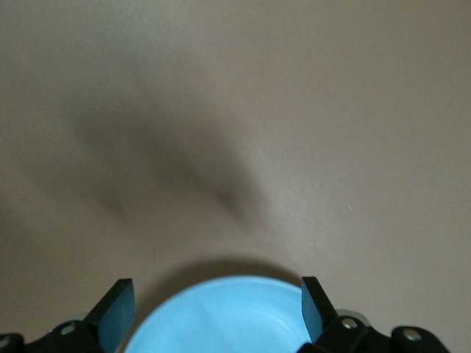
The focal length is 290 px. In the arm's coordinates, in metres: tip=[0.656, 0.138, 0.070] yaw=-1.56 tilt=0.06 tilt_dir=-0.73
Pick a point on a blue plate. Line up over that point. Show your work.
Blue plate: at (229, 317)
Spot straight below the gripper: (219, 242)
Offset right in the picture ≈ 0.006 m
Offset up in the picture ≈ -0.062 m
Picture right, in the arm's axes = (cos(yaw), sin(yaw)) = (cos(-1.56), sin(-1.56)) = (0.011, -1.000)
Picture up, in the arm's axes = (-sin(yaw), cos(yaw)) = (1.000, 0.011)
Move = offset right × picture right + offset up × picture up = 0.006 × (0.011, -1.000) + (-0.062) × (1.000, 0.011) = (-0.062, -0.007) m
Goal = tip + move = (0.656, 0.138) + (-0.062, -0.007) = (0.594, 0.131) m
Length of the move = √((-0.062)² + (-0.007)²) = 0.062 m
Lined up before the move (within 0.02 m)? 0.062 ≥ 0.02, so no
